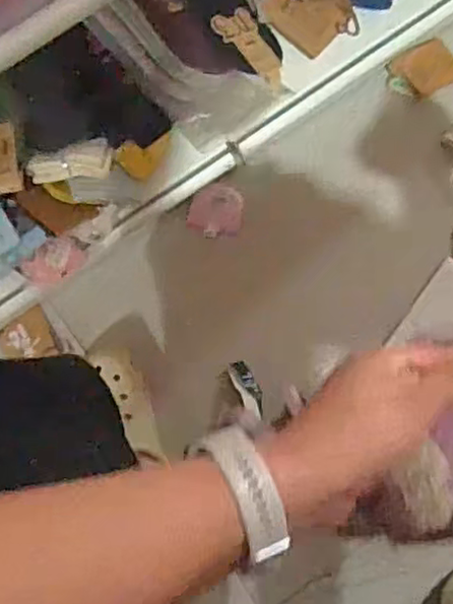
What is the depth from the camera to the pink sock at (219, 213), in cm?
82.6
